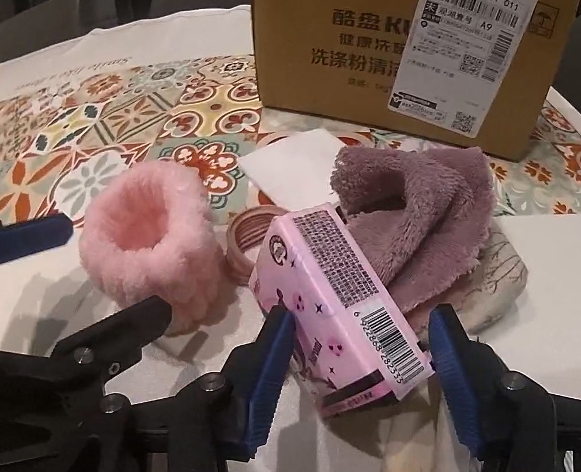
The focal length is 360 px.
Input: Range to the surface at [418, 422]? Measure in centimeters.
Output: 12.4 cm.
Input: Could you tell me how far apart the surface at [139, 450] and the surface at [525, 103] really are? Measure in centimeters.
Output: 28.1 cm.
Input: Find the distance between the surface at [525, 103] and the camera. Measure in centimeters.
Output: 19.9 cm.
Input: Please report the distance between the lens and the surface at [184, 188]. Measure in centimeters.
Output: 16.0 cm.
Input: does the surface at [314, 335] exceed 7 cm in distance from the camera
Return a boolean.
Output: True
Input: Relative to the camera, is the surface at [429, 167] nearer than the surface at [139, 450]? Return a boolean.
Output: False
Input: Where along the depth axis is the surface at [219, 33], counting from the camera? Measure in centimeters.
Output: 47.2 cm.
